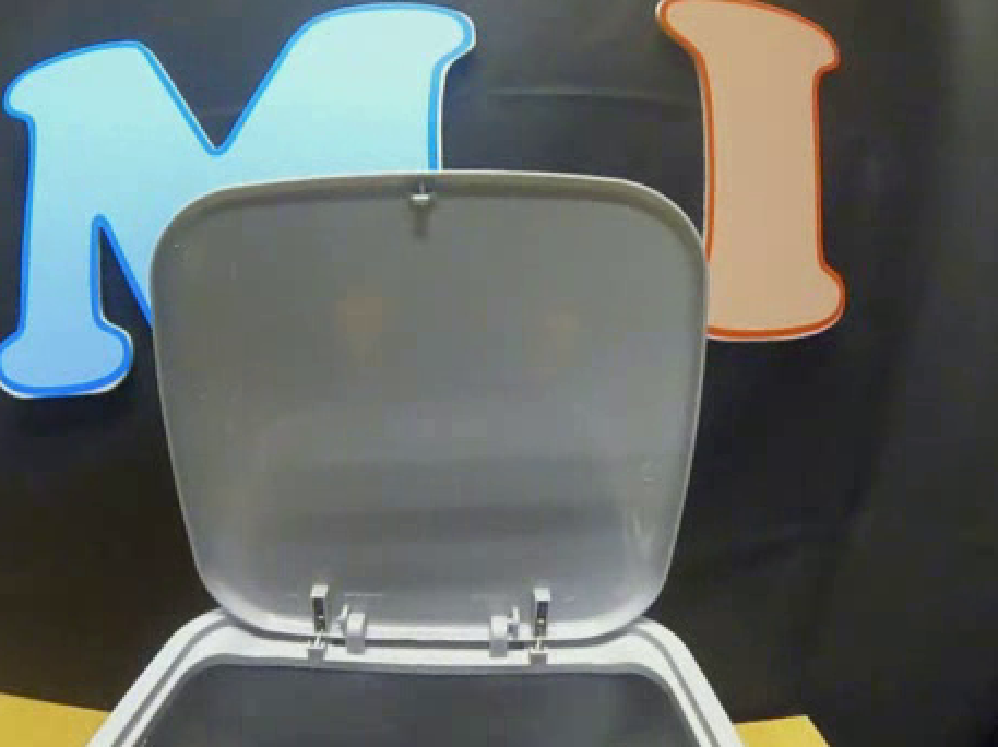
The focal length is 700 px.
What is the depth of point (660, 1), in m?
0.367
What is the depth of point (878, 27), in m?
0.359
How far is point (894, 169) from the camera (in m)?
0.397
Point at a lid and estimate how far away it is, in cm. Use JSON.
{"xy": [431, 326], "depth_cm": 21.3}
